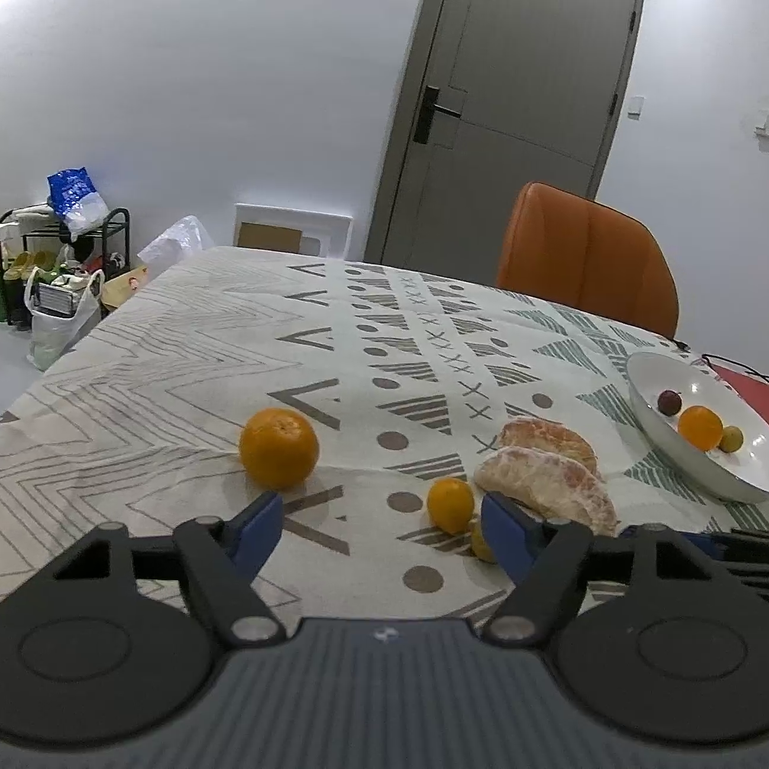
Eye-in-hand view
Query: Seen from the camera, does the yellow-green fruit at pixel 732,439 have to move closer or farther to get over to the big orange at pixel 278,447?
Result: closer
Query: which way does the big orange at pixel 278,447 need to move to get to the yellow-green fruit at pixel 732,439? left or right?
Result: right
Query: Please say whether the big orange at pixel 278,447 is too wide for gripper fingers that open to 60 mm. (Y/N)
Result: N
